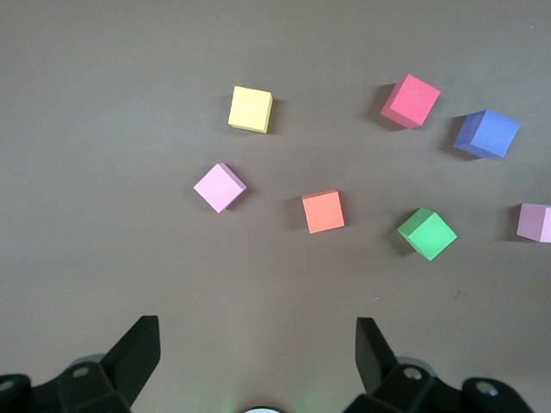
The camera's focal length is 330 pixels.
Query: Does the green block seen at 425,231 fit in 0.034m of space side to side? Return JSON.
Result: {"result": false}
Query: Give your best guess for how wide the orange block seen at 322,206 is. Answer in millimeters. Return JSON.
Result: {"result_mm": 59}
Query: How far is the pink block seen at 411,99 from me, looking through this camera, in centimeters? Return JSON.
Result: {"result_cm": 54}
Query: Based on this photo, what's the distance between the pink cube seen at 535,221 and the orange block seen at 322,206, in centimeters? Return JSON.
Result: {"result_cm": 37}
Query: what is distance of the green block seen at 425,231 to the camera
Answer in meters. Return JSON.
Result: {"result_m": 0.56}
